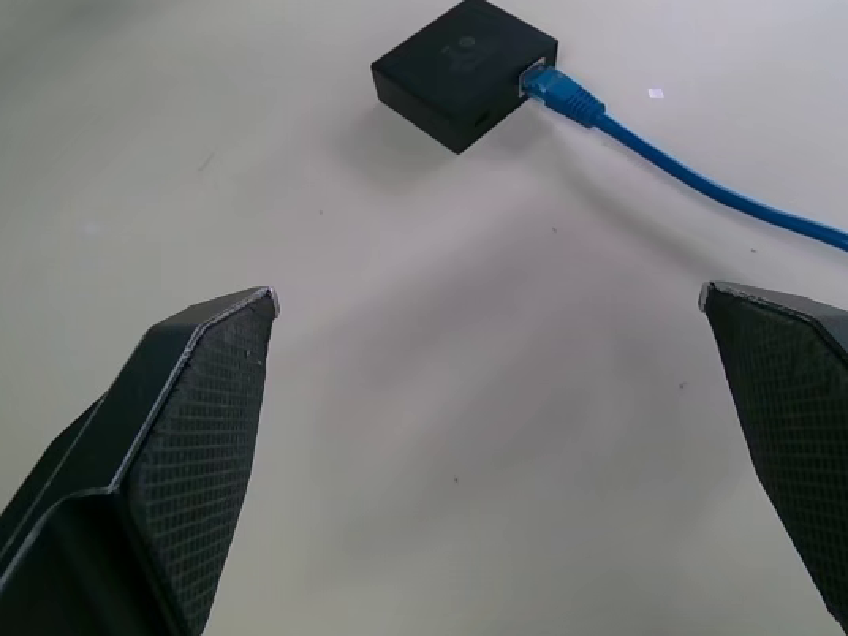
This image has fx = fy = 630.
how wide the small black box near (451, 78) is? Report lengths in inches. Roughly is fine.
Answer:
approx. 2 in
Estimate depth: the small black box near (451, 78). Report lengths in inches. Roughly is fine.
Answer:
approx. 8 in
